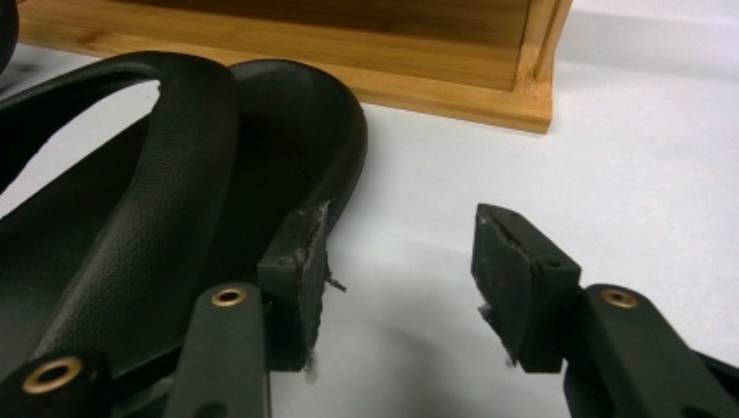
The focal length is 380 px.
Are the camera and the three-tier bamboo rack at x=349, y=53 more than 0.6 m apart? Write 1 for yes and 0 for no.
0
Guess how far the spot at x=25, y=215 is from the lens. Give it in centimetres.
Maybe 13.5 cm.
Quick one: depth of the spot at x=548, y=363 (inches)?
I'd say 2.9 in.
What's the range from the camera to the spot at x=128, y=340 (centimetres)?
Close to 8.4 cm.
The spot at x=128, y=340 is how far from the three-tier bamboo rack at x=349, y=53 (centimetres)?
roughly 21.6 cm
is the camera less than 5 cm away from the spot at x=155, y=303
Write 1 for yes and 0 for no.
0
